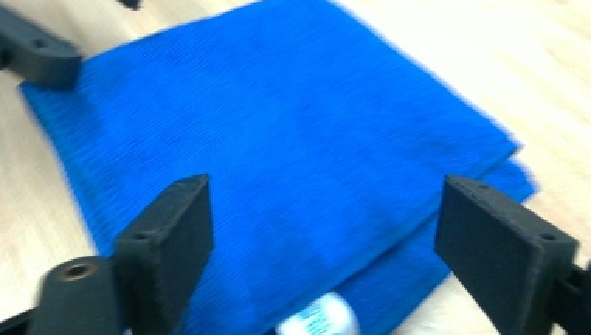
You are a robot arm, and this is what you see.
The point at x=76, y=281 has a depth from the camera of 5.5 centimeters.
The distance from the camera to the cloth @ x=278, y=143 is 14.2 centimeters.
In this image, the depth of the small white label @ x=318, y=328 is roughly 10.2 centimeters.
